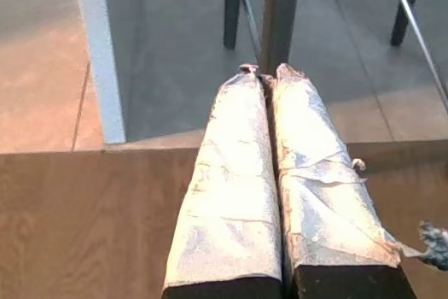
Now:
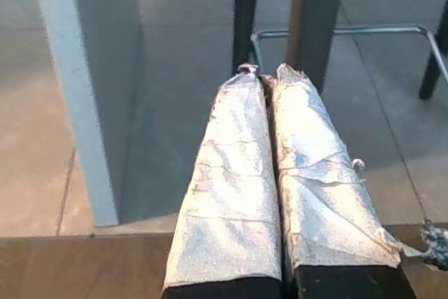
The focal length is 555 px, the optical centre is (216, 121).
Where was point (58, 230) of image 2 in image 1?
[73, 147]
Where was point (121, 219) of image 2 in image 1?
[128, 138]
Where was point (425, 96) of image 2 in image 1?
[395, 43]
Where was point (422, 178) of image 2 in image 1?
[391, 108]
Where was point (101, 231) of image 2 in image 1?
[111, 147]
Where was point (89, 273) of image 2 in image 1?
[101, 179]
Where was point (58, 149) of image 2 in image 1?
[70, 85]
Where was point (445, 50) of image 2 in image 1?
out of view
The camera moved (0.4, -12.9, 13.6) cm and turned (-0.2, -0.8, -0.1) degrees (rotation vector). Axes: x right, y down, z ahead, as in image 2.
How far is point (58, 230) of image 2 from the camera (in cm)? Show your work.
In image 1: (73, 147)
Lens distortion: small
With the camera's turn undone = (73, 147) rotated by (0.2, 0.8, 0.1) degrees = (81, 145)
Shift in y = 145 - 230 = -85 px
Pixels from centre = 145 - 121 = 24 px
Depth = (focal length * move down - pixels from centre * move ahead) / shift = (555 * (-12.9) - 24 * 13.6) / (-85) = (-7159.5 - 326.4) / (-85) = -7485.9 / (-85) = 88.1 cm
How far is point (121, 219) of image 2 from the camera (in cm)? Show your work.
In image 1: (128, 138)
Lens distortion: small
With the camera's turn undone = (128, 138) rotated by (0.2, 0.8, 0.1) degrees = (136, 136)
Shift in y = 136 - 219 = -83 px
Pixels from centre = 136 - 121 = 15 px
Depth = (focal length * move down - pixels from centre * move ahead) / shift = (555 * (-12.9) - 15 * 13.6) / (-83) = (-7159.5 - 204) / (-83) = -7363.5 / (-83) = 88.7 cm
